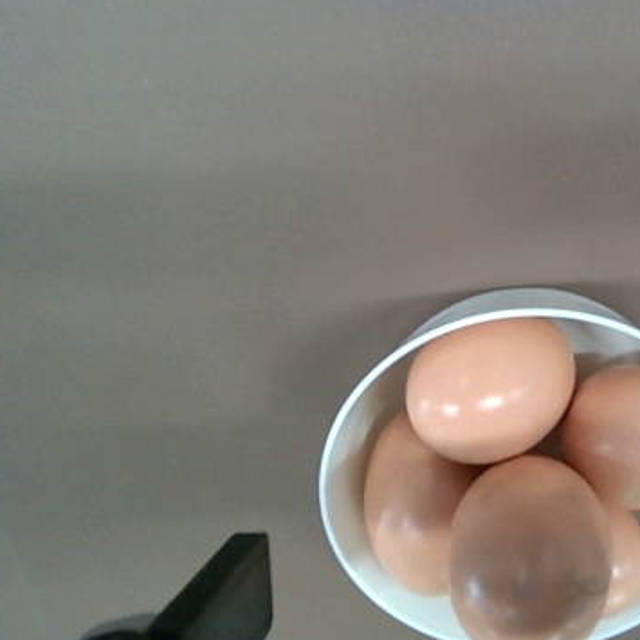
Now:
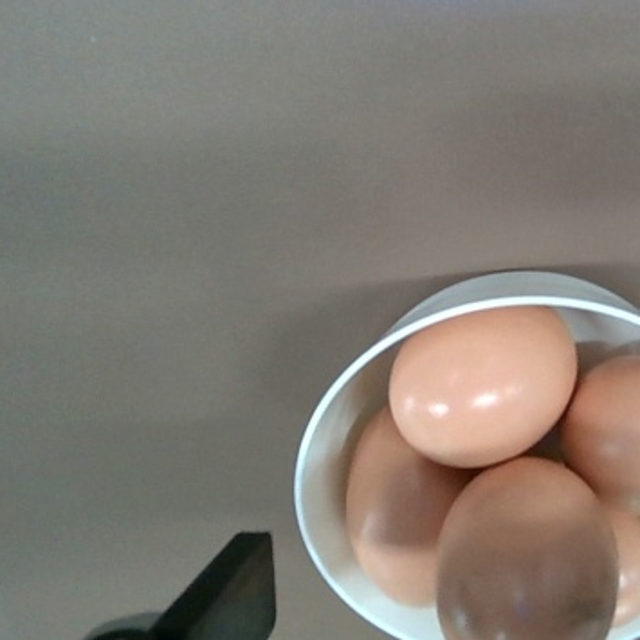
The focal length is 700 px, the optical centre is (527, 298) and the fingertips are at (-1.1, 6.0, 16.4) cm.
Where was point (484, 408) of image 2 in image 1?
[491, 409]
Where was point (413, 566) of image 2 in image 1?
[427, 558]
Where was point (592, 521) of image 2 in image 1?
[588, 513]
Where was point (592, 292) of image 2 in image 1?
[589, 307]
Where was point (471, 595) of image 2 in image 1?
[479, 576]
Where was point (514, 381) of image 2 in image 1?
[519, 385]
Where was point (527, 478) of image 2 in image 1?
[529, 474]
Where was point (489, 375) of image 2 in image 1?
[496, 380]
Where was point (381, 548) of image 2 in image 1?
[397, 541]
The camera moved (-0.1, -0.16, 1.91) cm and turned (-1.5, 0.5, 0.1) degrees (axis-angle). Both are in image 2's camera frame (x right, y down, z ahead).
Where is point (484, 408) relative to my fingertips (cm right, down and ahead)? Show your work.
Same point in image 1: (491, 409)
Lens distortion: small
Corrected for the turn = (491, 409) rotated by (1.5, -0.5, -0.1) degrees = (485, 390)
Shift in y = 390 − 408 = -18 px
Pixels from centre = 390 − 298 = 92 px
Depth = (focal length × move down − pixels from centre × move ahead) ÷ shift = (700 × (-0.16) − 92 × 1.91) ÷ (-18) = (-112 − 175.72) ÷ (-18) = -287.72 ÷ (-18) = 16.0 cm
Right of the camera = (x − centre x) × depth ÷ focal length = (484 − 527) × 16.0 ÷ 700 = -1.0 cm
Down from the camera = (y − centre y) × depth ÷ focal length = (408 − 298) × 16.0 ÷ 700 = 2.5 cm
Offset = (right, down, depth) − fingertips = (-1.0, 2.5, 16.0) − (-1.1, 6.0, 16.4) = (0.1, -3.5, -0.4) cm
Between the fingers? no
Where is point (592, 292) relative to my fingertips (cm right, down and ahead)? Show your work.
Same point in image 1: (589, 307)
Lens distortion: small
Corrected for the turn = (589, 307) rotated by (1.5, -0.5, -0.1) degrees = (583, 289)
Shift in x = 583 − 592 = -9 px, too small to triangulate
Estimated depth ≈ 18.2 cm
Right of the camera = (x − centre x) × depth ÷ focal length = (592 − 527) × 18.2 ÷ 700 = 1.7 cm
Down from the camera = (y − centre y) × depth ÷ focal length = (292 − 298) × 18.2 ÷ 700 = -0.2 cm
Offset = (right, down, depth) − fingertips = (1.7, -0.2, 18.2) − (-1.1, 6.0, 16.4) = (2.8, -6.2, 1.8) cm
Between the fingers? no
